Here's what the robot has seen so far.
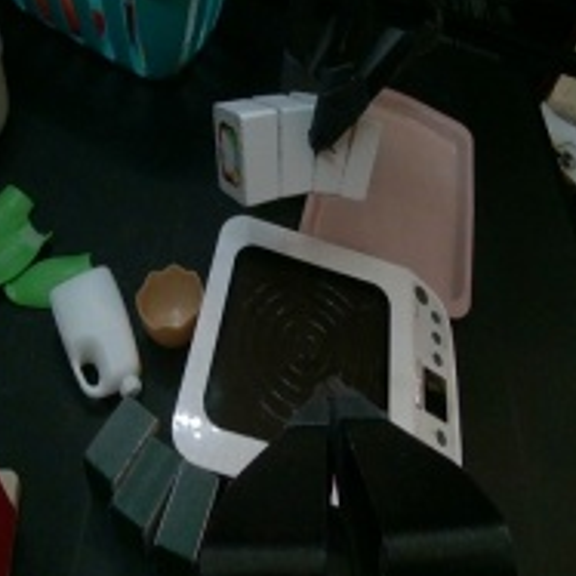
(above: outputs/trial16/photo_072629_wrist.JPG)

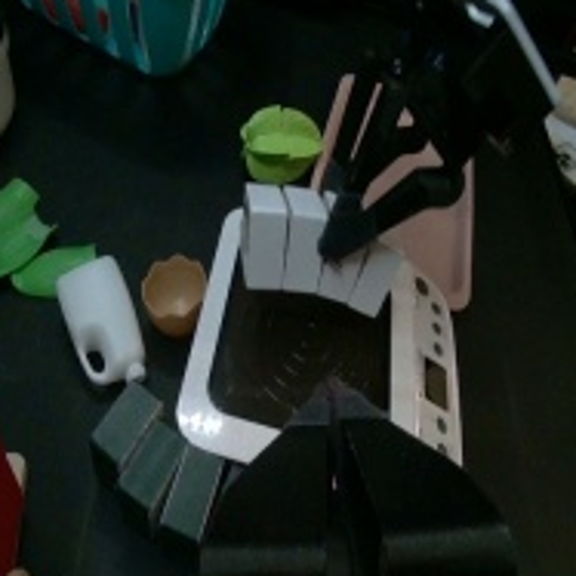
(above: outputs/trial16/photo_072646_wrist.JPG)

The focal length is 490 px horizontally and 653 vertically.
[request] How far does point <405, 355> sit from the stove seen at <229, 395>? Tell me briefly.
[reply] That's roughly 12.5 cm.
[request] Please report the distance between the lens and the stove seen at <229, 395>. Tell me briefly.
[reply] 29.6 cm from the camera.
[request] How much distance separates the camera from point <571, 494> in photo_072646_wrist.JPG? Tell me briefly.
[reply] I'd estimate 34.9 cm.
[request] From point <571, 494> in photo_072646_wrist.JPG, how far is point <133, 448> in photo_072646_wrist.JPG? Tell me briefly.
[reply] They're about 31.5 cm apart.
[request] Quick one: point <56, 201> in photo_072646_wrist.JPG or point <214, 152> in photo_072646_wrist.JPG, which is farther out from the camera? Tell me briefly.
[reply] Point <214, 152> in photo_072646_wrist.JPG, I'd say.
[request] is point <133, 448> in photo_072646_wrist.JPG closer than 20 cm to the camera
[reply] no
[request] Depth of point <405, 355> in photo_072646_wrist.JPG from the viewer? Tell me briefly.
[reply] I'd estimate 33.5 cm.
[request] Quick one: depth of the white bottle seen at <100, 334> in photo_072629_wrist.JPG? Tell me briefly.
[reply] Roughly 30.8 cm from the viewpoint.
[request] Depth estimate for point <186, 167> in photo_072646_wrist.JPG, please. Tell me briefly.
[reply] Its depth is about 43.7 cm.
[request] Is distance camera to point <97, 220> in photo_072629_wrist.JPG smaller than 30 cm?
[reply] no
